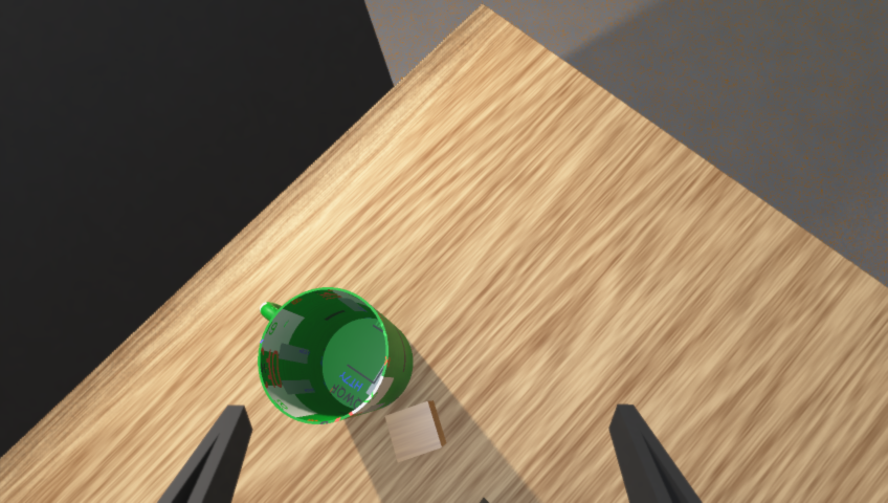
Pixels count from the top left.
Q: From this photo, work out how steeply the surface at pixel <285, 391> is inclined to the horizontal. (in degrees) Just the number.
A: 88
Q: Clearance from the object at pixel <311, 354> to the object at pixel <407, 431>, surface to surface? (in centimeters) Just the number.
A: 0.7
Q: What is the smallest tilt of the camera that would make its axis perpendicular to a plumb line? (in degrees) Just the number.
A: 73
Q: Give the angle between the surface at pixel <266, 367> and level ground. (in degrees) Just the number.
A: 88
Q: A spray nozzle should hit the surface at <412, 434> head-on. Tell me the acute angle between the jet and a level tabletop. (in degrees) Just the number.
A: 90
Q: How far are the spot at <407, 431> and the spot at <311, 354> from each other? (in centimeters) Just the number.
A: 9.6
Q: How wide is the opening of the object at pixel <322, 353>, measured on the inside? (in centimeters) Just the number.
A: 8.1
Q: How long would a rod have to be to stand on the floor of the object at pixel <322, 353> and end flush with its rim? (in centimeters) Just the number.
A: 10.4
